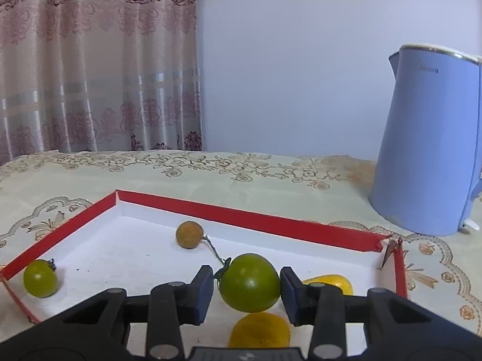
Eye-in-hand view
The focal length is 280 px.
**Question:** Should a rope on the blue electric kettle be pulled leftwards to centre it in the frame?
**Answer:** Yes.

**Question:** If this photo were mirrored left-to-right, would the small brown fruit at 189,234 then appear to the right of the blue electric kettle?
**Answer:** Yes.

**Question:** If the camera's view of one object were obstructed by the other after lining them up, which would be doing the obstructing, the blue electric kettle or the green lime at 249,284?
**Answer:** The green lime.

**Question:** Suppose the picture is shown in a mirror. Does the red-rimmed white tray at 120,243 then appear on the left?
**Answer:** No.

